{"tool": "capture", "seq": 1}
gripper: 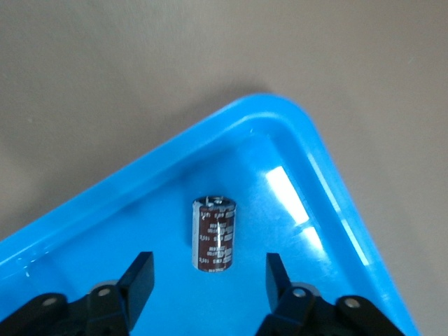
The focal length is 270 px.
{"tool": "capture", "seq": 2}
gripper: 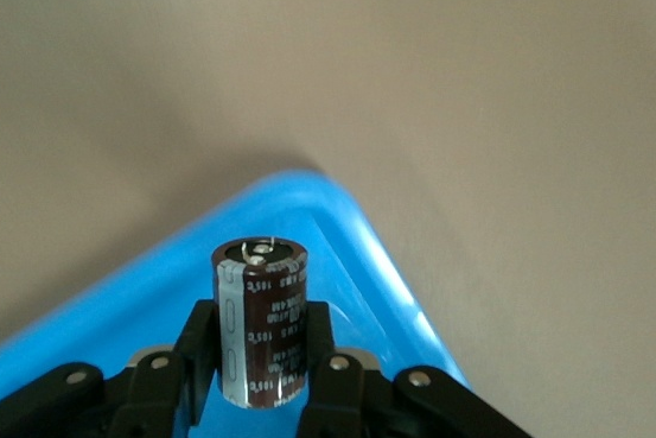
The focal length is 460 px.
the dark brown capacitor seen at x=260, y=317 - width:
26 mm
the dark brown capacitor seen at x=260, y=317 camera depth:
133 mm
